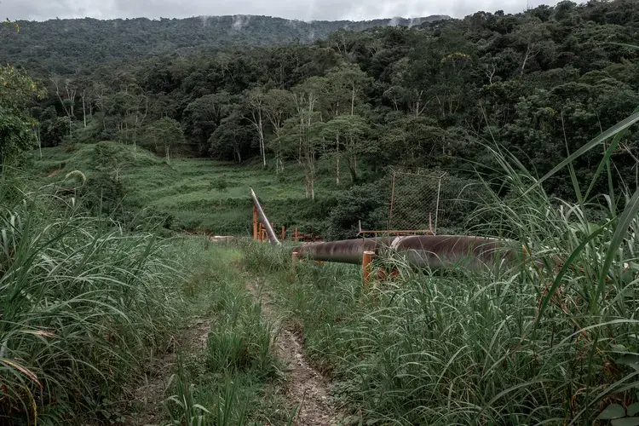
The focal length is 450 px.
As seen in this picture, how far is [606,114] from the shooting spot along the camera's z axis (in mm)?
15656

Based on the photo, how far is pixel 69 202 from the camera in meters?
2.90

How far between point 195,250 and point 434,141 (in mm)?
16812

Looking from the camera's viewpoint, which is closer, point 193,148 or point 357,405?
point 357,405

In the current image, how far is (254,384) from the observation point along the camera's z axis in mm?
2398

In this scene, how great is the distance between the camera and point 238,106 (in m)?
41.9

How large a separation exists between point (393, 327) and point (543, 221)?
92 centimetres

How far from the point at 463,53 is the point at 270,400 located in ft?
90.3

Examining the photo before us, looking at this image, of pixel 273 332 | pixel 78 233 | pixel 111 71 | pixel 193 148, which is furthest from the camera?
pixel 111 71

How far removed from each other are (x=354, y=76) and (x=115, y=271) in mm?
30843

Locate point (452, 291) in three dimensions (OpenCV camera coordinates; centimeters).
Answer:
(65, 38, 219)

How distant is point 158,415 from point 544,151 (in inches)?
675

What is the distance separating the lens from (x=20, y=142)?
27.5ft

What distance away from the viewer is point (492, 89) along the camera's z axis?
2417cm

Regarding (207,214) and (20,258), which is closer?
(20,258)

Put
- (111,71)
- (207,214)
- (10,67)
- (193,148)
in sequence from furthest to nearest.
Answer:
1. (111,71)
2. (193,148)
3. (207,214)
4. (10,67)

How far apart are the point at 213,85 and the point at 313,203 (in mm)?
30135

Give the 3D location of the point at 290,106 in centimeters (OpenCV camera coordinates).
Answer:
(-218, -809, 3438)

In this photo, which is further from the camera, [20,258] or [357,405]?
[357,405]

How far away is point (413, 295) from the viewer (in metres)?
2.38

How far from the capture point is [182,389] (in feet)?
6.00

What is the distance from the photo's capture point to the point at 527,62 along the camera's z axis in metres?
30.4

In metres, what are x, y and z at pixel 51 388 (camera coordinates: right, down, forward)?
(-1.05, 0.68, 1.76)
